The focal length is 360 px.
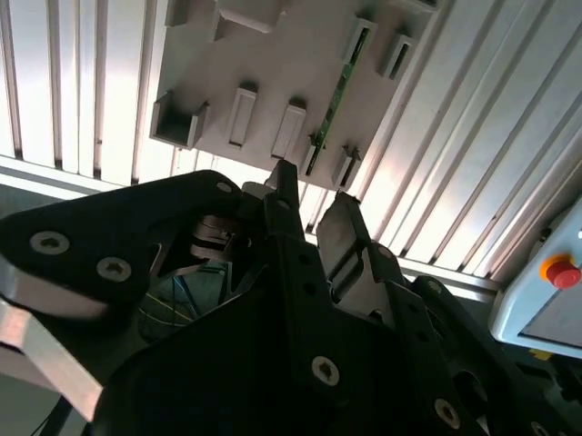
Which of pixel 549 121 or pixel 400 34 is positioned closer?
pixel 400 34

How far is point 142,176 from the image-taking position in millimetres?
384

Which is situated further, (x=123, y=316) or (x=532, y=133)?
(x=532, y=133)

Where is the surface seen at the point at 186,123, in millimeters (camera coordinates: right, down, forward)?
(-97, -87, 339)

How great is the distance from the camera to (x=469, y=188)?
0.388m

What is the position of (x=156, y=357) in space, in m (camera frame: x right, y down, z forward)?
(-0.023, 0.024, 0.061)

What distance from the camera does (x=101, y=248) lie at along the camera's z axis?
0.074 metres

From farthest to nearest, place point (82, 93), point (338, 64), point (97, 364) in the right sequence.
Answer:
1. point (82, 93)
2. point (338, 64)
3. point (97, 364)

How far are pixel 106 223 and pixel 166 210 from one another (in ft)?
0.053

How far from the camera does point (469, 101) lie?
33.9cm

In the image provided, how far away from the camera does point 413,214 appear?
0.407 meters

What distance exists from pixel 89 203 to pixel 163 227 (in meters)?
0.017

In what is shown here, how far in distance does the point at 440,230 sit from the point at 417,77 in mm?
179

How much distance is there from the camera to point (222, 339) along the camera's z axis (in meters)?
0.070

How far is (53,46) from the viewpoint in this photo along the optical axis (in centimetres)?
31.7

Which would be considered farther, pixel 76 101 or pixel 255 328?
pixel 76 101

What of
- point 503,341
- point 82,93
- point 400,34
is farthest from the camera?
point 503,341

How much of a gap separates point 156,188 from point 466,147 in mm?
347

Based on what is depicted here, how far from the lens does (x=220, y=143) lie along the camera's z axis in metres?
0.355

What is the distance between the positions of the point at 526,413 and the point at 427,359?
0.028 m

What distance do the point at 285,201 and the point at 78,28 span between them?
0.994 feet

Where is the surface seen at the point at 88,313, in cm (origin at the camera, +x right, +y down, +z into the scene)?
(-3.7, 1.8, 6.6)

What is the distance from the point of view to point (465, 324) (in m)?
0.107
